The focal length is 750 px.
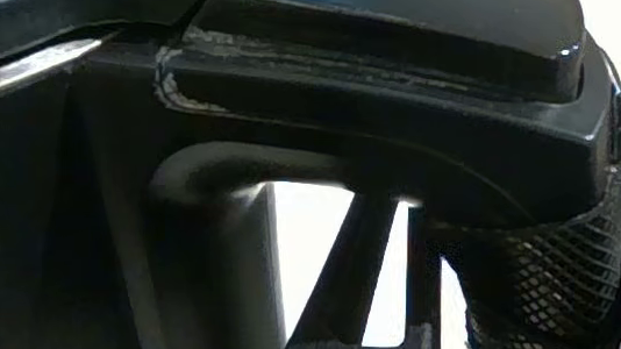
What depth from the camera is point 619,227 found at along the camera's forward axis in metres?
0.087

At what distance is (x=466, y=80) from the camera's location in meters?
0.079

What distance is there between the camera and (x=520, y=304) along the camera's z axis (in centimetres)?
8.9

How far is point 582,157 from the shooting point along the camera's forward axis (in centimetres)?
7.6
